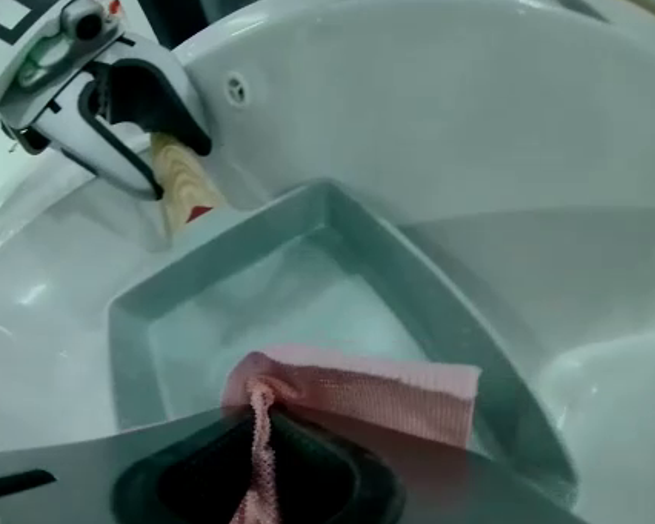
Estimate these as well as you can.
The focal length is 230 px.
far object pixel (251,89) vs pixel (443,337): Pixel (251,89)
range to pixel (469,212): 11cm
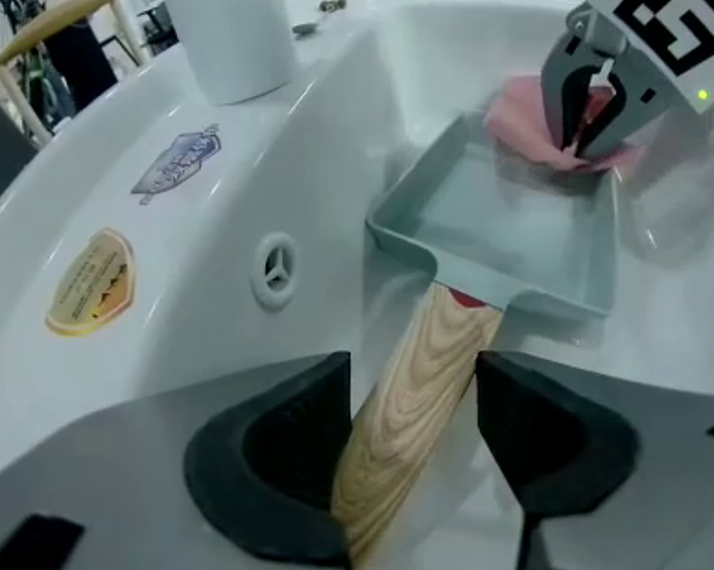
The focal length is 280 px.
far object pixel (476,452) vs pixel (419,451): Pixel (476,452)
range to pixel (602,98): 14cm
